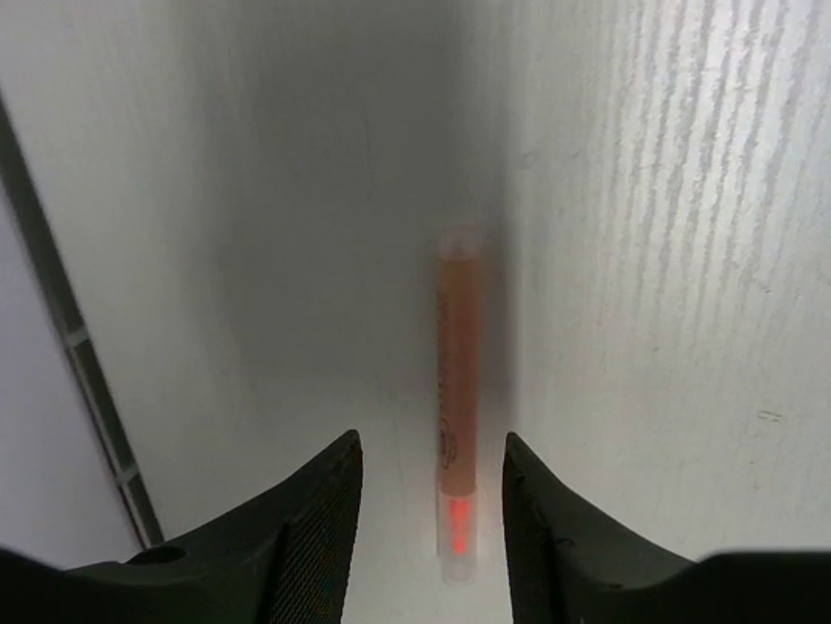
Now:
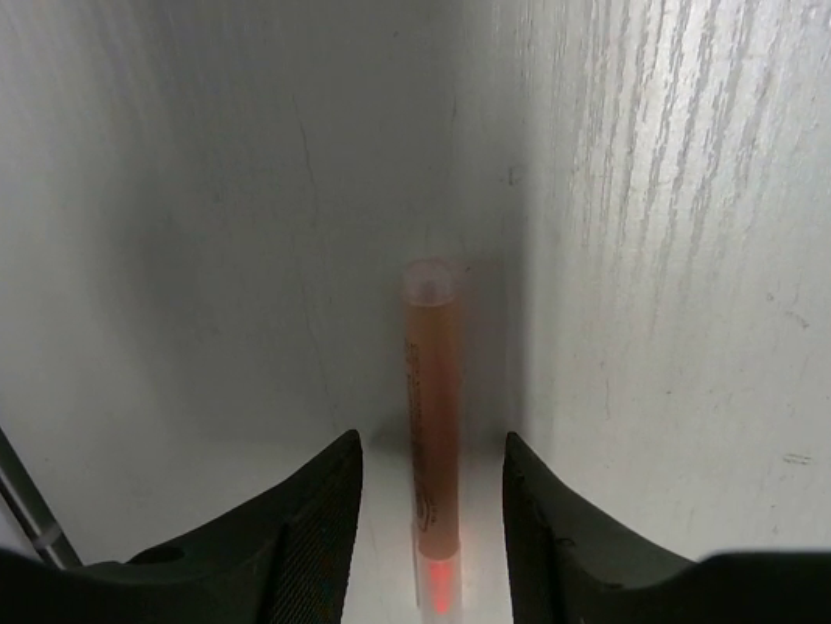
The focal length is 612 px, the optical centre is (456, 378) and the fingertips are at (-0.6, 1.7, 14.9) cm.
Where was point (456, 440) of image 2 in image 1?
[476, 381]
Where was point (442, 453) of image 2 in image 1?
[464, 394]
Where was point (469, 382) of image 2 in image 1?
[488, 330]
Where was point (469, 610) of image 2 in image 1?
[482, 559]
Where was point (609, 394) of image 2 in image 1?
[604, 349]
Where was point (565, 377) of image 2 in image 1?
[568, 331]
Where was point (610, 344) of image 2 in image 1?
[605, 304]
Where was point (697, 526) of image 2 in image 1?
[686, 480]
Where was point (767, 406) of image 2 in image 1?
[741, 365]
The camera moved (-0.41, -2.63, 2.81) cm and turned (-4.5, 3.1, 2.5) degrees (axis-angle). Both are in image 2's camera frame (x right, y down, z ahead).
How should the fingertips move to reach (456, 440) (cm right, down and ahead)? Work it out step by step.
In image 1: (476, 381)
Lens distortion: small
Corrected for the turn = (476, 381) rotated by (4.5, -3.1, -2.5) degrees = (442, 333)
Disparity in y = 333 - 440 = -107 px
Pixels from centre = 333 - 378 = -45 px
Depth = (focal length * move down - pixels from centre * move ahead) / disparity = (612 * (-2.63) - (-45) * 2.81) / (-107) = (-1609.56 - (-126.45)) / (-107) = -1483.11 / (-107) = 13.9 cm
Right of the camera = (x - centre x) * depth / focal length = (456 - 456) * 13.9 / 612 = 0.0 cm
Down from the camera = (y - centre y) * depth / focal length = (440 - 378) * 13.9 / 612 = 1.4 cm
From the fingertips = (right, down, depth) - fingertips = (0.0, 1.4, 13.9) - (-0.6, 1.7, 14.9) = (0.6, -0.3, -1.0) cm
If I closed now, would that point be between the fingertips? maybe
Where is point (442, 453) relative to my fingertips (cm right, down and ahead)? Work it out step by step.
In image 1: (464, 394)
Lens distortion: small
Corrected for the turn = (464, 394) rotated by (4.5, -3.1, -2.5) degrees = (430, 346)
Disparity in y = 346 - 453 = -107 px
Pixels from centre = 346 - 378 = -32 px
Depth = (focal length * move down - pixels from centre * move ahead) / disparity = (612 * (-2.63) - (-32) * 2.81) / (-107) = (-1609.56 - (-89.92)) / (-107) = -1519.64 / (-107) = 14.2 cm
Right of the camera = (x - centre x) * depth / focal length = (442 - 456) * 14.2 / 612 = -0.3 cm
Down from the camera = (y - centre y) * depth / focal length = (453 - 378) * 14.2 / 612 = 1.7 cm
From the fingertips = (right, down, depth) - fingertips = (-0.3, 1.7, 14.2) - (-0.6, 1.7, 14.9) = (0.3, 0.0, -0.7) cm
If I closed now, would that point be between the fingertips? yes
